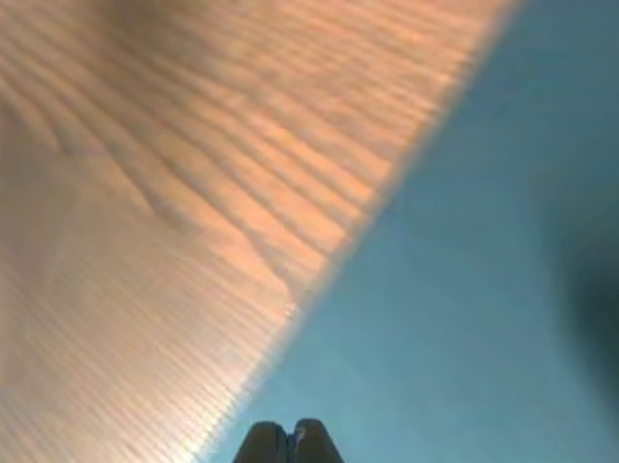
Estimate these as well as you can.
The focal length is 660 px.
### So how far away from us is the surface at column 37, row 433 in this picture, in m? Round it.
0.32 m

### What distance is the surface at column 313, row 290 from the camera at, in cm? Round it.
27 cm

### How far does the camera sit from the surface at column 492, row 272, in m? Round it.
0.16 m

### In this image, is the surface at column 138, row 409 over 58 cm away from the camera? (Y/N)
N

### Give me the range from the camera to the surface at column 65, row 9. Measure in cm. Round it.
36 cm

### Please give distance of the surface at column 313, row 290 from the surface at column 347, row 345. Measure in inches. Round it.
4 in

